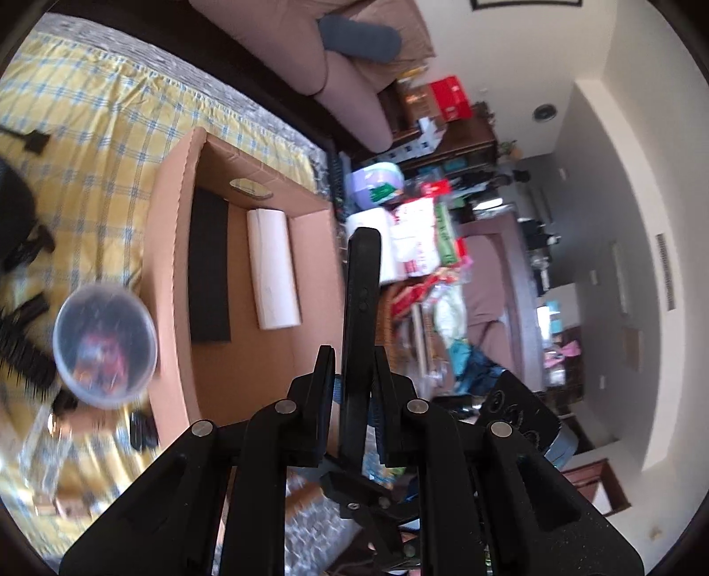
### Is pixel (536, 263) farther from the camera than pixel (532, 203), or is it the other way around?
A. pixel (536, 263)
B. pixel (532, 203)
B.

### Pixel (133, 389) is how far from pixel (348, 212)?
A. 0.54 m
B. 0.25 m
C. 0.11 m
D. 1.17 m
A.

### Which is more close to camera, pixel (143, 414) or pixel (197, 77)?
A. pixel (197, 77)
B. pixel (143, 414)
B.

